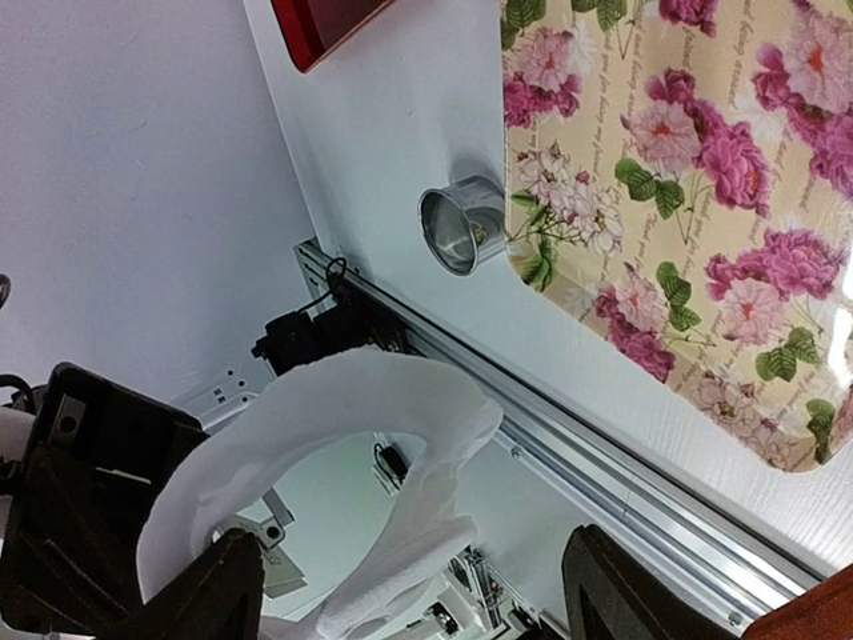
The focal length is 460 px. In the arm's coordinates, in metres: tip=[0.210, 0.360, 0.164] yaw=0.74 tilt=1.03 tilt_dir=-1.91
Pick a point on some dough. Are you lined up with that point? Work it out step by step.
Dough: at (400, 400)
Where the gripper would land, going straight down: (751, 269)
Gap right in the image ≈ -0.030 m
Gap up in the image ≈ 0.013 m (measured in the arm's xy plane; from this camera angle, the point appears below the landing spot)
Image right, in the arm's axes = (cos(yaw), sin(yaw)) = (cos(0.74), sin(0.74)) = (0.738, 0.674)
Image up, in the arm's axes = (-sin(yaw), cos(yaw)) = (-0.674, 0.738)
Move = gap right × image right + gap up × image up = -0.030 × (0.738, 0.674) + 0.013 × (-0.674, 0.738) = (-0.031, -0.011) m
Target = tip + move = (0.210, 0.360) + (-0.031, -0.011) = (0.179, 0.349) m
Length of the move = √((-0.031)² + (-0.011)²) = 0.033 m
Lined up (within 0.02 m)? 0.033 ≥ 0.02, so no
